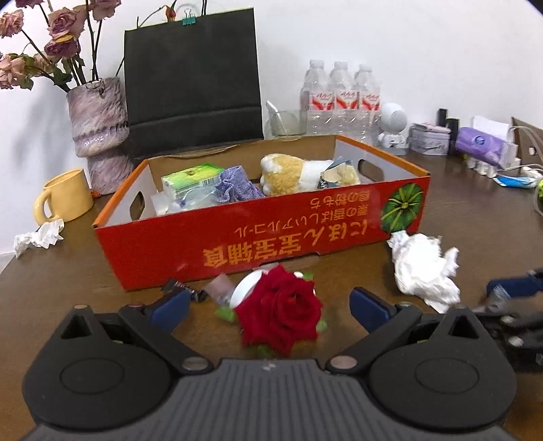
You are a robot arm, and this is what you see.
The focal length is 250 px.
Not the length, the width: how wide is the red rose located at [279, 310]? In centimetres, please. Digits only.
5.3
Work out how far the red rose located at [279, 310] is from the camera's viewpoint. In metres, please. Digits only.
0.150
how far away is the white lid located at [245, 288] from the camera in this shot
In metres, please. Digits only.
0.160
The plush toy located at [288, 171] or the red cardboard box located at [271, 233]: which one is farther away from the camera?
plush toy
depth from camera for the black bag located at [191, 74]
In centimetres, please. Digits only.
38.6
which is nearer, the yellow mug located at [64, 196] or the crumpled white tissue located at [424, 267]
crumpled white tissue
